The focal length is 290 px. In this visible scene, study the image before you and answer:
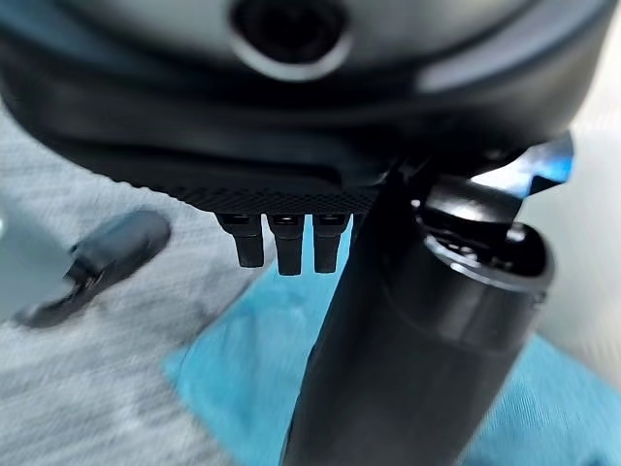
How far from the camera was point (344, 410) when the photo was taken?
6.7 centimetres

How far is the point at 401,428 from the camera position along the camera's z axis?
0.205 ft

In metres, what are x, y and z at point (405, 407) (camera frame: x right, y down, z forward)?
(0.017, 0.034, 0.061)

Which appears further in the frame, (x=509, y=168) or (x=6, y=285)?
(x=6, y=285)

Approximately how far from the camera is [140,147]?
55 mm

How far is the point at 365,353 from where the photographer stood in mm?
62

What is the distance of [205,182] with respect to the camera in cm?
6.5

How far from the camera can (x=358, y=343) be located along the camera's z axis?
0.063 metres

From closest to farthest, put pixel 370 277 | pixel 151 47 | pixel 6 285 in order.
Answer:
pixel 151 47, pixel 370 277, pixel 6 285

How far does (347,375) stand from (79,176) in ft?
1.801

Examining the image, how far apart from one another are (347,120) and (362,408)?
0.059 meters

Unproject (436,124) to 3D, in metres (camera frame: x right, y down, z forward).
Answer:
(0.019, -0.021, 0.051)

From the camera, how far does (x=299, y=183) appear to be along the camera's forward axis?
0.220 feet

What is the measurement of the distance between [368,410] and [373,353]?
14 millimetres

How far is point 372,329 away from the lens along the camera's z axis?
6.0cm

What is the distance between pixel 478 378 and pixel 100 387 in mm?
548

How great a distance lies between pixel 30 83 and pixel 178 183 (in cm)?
2.8

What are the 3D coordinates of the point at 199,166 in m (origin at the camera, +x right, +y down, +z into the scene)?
(-0.025, -0.016, 0.059)

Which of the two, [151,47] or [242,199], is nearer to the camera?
[151,47]

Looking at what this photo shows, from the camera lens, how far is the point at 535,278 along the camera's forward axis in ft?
0.174

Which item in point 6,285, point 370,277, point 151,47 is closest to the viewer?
point 151,47
